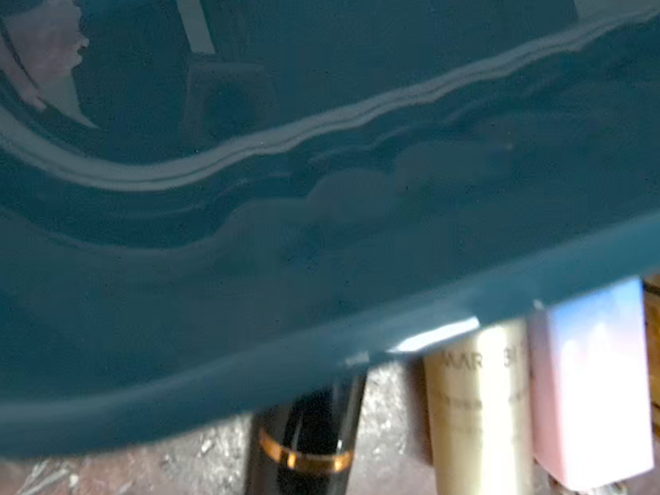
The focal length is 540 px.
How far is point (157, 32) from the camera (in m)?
0.101
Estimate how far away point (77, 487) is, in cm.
12.2
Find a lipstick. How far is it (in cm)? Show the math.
Pixel: (304, 433)
Endpoints: (249, 475), (345, 491)
Size in pixels = √((345 - 249)² + (491 - 475)²) = 97 px
Actual size ≈ 2.0 cm
Depth = focal length · actual size / size in pixels = 540 · 2.0 / 97 = 11.1 cm
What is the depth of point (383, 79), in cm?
10.6
